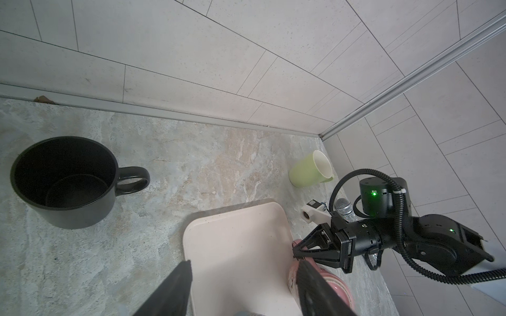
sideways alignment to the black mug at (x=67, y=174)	Left by 24.7 centimeters.
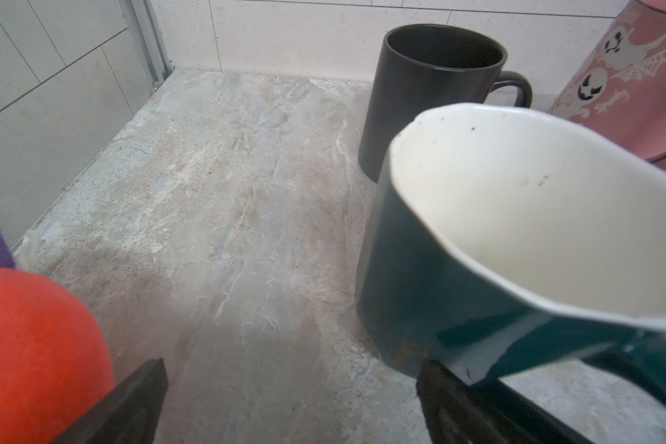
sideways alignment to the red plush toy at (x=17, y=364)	Left by 8.4 centimeters.
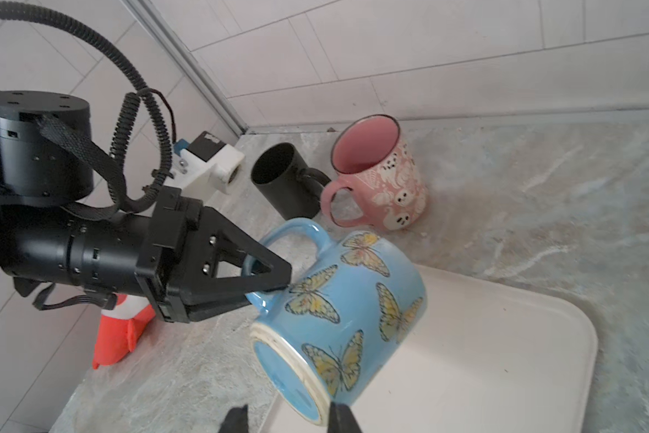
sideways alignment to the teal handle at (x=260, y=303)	Left by 2.5 centimeters.
